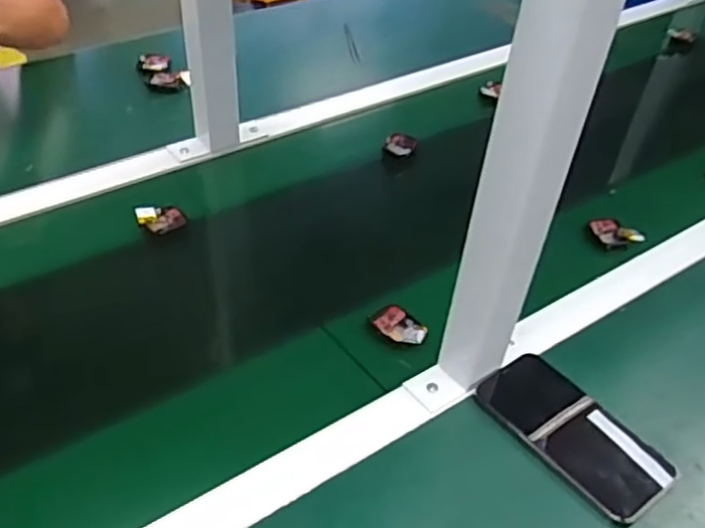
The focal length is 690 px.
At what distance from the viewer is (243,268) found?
94.7 cm

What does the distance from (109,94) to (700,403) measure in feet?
2.615

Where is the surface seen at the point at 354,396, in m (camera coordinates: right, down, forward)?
(0.001, 0.118, 0.593)

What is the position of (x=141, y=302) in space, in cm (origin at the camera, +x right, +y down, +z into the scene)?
(-32.8, 6.5, 107.5)

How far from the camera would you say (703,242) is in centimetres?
71.6

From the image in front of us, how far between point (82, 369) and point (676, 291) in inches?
36.97

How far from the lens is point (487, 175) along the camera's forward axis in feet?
1.549

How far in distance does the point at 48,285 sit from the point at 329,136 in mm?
538

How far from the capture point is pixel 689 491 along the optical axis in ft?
1.672

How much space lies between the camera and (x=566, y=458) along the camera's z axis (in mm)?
528

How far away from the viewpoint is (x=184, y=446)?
0.587 metres

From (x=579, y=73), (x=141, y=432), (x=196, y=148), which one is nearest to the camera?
(x=579, y=73)

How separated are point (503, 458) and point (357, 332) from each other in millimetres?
175

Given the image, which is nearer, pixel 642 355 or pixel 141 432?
pixel 141 432

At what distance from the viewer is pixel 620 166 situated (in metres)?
1.436

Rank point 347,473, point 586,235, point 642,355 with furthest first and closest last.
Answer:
point 586,235, point 642,355, point 347,473

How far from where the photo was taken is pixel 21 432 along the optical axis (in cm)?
117.9

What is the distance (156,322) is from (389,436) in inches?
26.08

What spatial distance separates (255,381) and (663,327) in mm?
385

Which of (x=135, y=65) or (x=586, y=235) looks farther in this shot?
(x=135, y=65)

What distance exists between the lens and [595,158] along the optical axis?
148.4 centimetres

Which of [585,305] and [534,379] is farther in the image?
[585,305]

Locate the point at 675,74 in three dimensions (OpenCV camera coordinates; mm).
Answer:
(568, -322, 1283)
